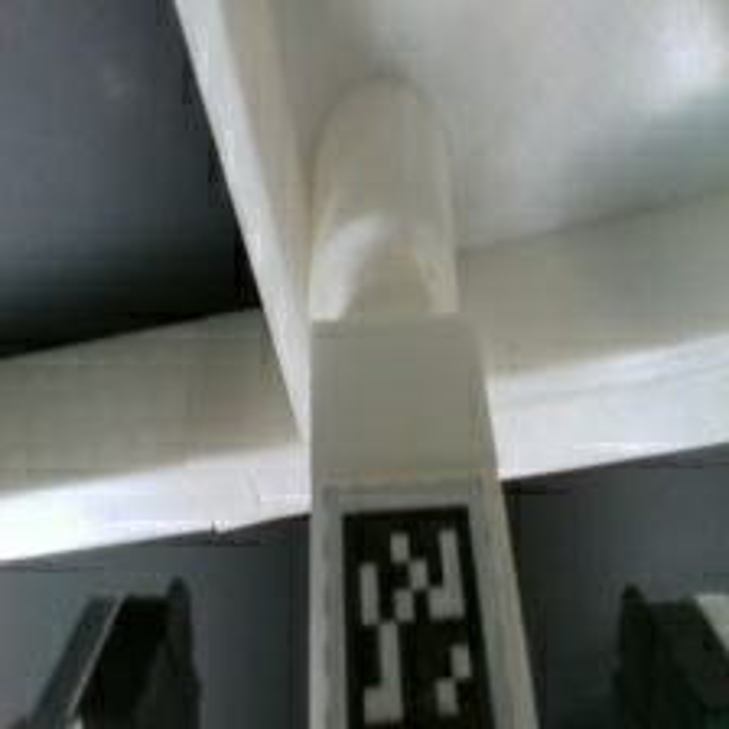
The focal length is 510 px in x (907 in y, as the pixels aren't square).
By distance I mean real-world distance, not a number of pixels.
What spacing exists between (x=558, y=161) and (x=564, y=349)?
0.027 metres

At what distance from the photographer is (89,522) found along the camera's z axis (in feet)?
0.503

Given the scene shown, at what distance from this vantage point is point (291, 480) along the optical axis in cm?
14.5

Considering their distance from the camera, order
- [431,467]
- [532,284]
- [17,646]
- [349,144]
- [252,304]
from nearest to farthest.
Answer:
[431,467] → [349,144] → [532,284] → [252,304] → [17,646]

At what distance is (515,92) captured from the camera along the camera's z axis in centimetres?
11.9

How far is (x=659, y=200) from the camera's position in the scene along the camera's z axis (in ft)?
0.438

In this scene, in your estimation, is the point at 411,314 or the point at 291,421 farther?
the point at 291,421

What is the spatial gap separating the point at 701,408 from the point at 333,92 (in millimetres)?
102

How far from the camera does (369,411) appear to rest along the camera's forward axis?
0.300 feet

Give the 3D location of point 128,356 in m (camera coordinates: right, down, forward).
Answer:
(-0.075, 0.000, 0.160)

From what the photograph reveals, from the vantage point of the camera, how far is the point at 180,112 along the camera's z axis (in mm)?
127

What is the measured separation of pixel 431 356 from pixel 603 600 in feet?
0.660

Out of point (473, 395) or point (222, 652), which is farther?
point (222, 652)

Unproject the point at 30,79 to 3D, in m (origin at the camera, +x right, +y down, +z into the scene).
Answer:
(-0.081, -0.038, 0.123)

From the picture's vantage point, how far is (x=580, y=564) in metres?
0.237

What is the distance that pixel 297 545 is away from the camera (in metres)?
0.228

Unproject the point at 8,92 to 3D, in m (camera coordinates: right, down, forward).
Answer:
(-0.087, -0.036, 0.124)

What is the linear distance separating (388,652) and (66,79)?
0.107 metres

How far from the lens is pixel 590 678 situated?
301 millimetres

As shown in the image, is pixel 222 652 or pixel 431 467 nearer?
pixel 431 467

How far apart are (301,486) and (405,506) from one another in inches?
2.58

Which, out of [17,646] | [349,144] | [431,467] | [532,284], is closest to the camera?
[431,467]

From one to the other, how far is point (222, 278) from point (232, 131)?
6.5cm
